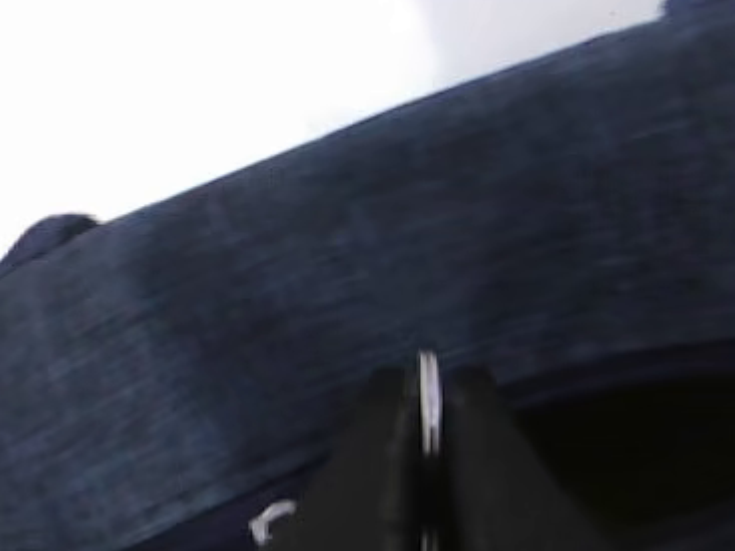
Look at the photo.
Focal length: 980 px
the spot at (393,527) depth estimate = 8.4 centimetres
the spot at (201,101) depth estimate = 41.3 centimetres
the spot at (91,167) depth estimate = 43.2 centimetres
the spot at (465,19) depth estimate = 36.8 centimetres
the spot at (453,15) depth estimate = 37.0 centimetres
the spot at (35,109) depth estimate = 45.4 centimetres
